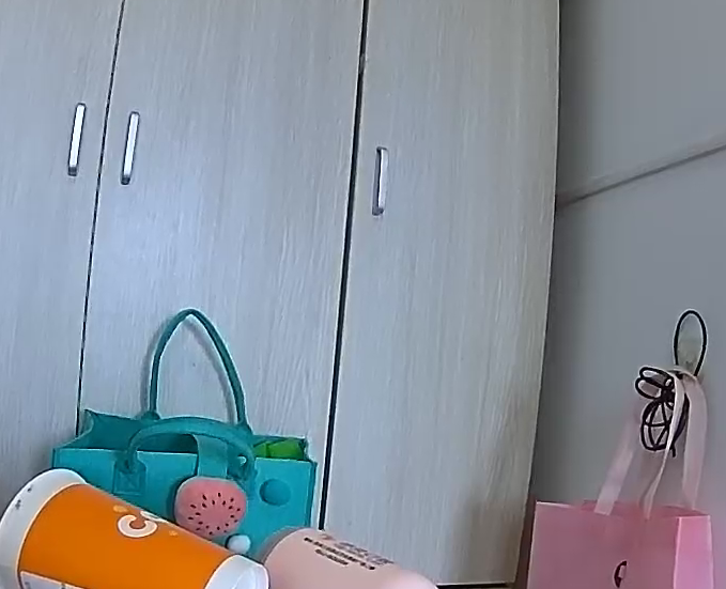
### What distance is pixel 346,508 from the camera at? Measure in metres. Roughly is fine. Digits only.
1.12

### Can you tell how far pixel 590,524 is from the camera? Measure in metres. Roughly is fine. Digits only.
0.95

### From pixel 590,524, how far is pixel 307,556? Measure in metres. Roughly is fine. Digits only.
0.63

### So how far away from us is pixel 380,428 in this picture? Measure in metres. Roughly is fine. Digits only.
1.14

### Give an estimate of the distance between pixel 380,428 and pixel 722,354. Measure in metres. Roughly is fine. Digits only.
0.50

